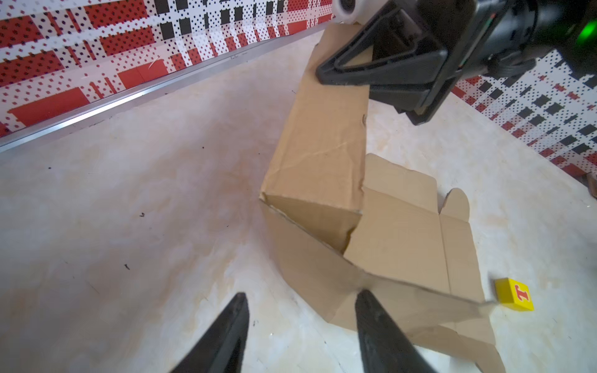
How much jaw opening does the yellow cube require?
37 mm.
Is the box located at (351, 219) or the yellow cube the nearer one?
The box.
